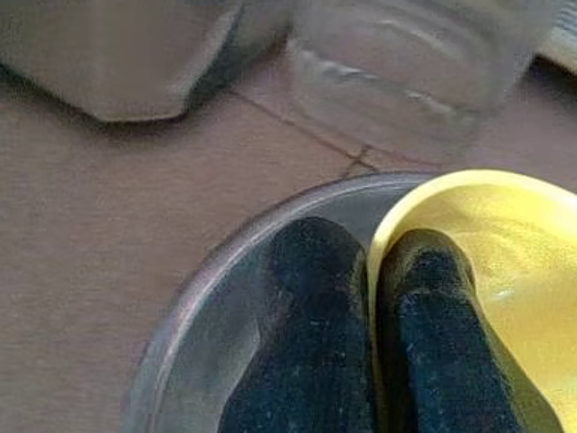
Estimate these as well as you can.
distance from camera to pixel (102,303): 6.2 inches.
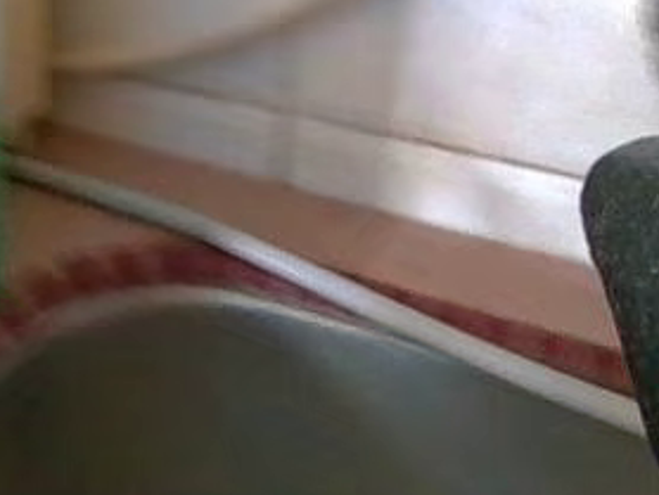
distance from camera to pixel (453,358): 13.9 inches.
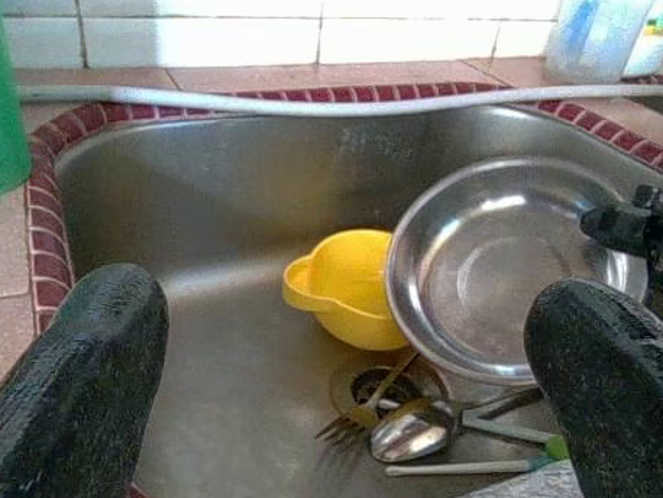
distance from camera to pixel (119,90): 14.6 inches.
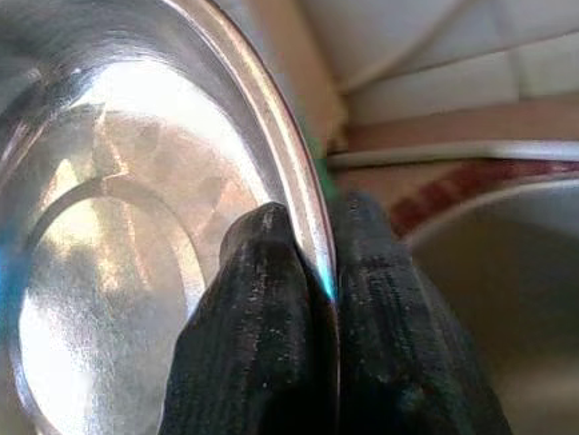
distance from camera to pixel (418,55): 14.4 inches.
